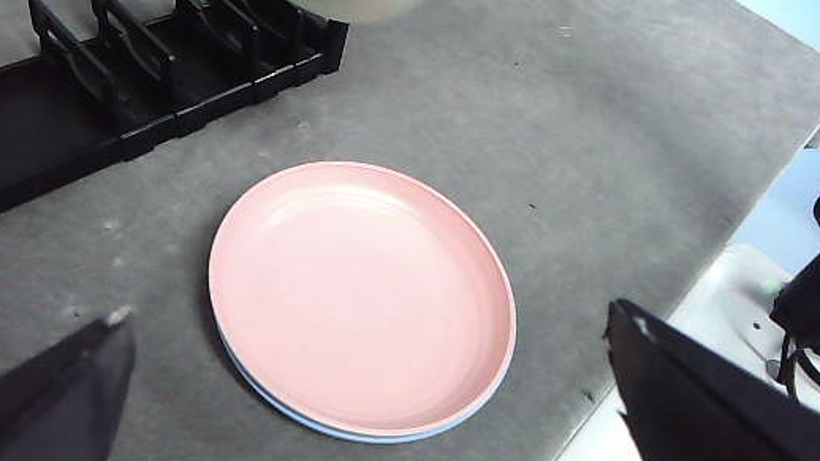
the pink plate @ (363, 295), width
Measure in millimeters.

199 mm

